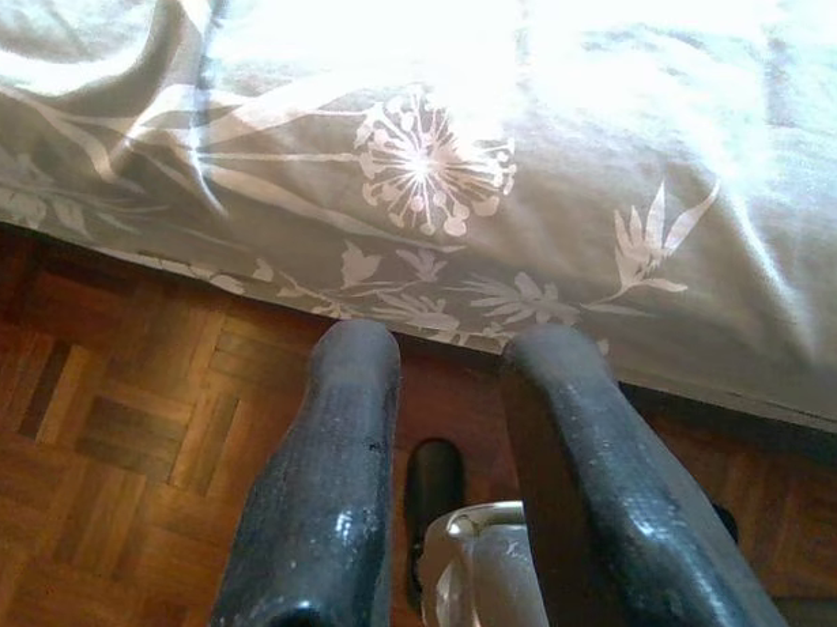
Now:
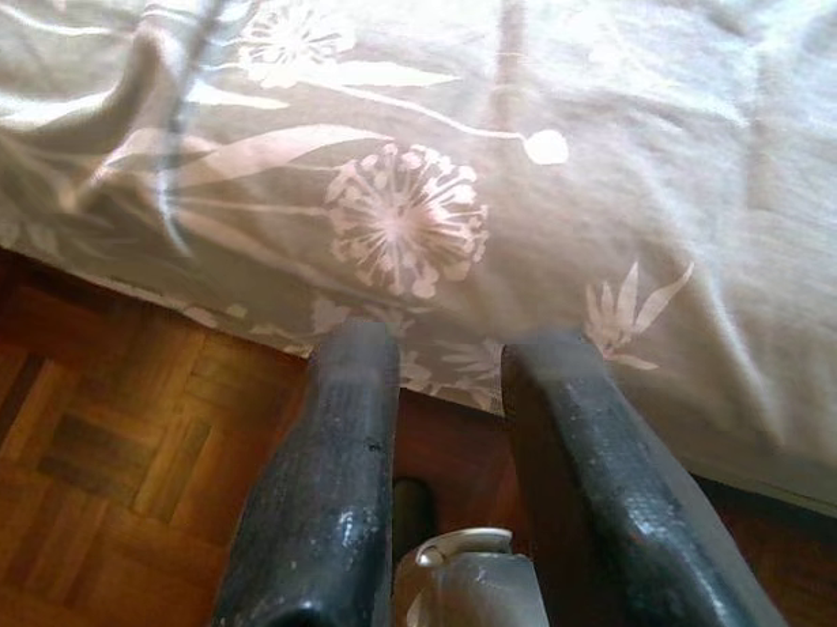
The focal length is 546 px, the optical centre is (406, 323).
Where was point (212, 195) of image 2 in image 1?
[244, 148]
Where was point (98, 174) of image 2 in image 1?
[132, 135]
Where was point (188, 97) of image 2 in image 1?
[213, 53]
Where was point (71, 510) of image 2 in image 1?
[110, 488]
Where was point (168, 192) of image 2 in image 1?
[200, 149]
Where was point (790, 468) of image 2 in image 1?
[821, 381]
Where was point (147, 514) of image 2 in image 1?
[184, 488]
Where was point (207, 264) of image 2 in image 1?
[240, 220]
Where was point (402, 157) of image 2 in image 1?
[427, 97]
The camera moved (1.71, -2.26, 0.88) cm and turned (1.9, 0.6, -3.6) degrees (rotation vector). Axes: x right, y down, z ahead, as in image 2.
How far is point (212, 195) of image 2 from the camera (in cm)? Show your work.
Match in image 1: (244, 148)
Lens distortion: small
Corrected for the turn = (244, 148) rotated by (-1.9, -0.6, 3.6) degrees = (250, 157)
Parallax in x = 250 - 212 = 38 px
Pixels from centre = 250 - 406 = -156 px
Depth = (focal length * move right - pixels from centre * move ahead) / parallax = (546 * 1.71 - (-156) * 0.88) / 38 = (933.66 - (-137.28)) / 38 = 1070.94 / 38 = 28.2 cm
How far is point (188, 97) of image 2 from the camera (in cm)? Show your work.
Match in image 1: (213, 53)
Lens distortion: small
Corrected for the turn = (213, 53) rotated by (-1.9, -0.6, 3.6) degrees = (226, 63)
Parallax in x = 226 - 188 = 38 px
Pixels from centre = 226 - 406 = -180 px
Depth = (focal length * move right - pixels from centre * move ahead) / parallax = (546 * 1.71 - (-180) * 0.88) / 38 = (933.66 - (-158.4)) / 38 = 1092.06 / 38 = 28.7 cm
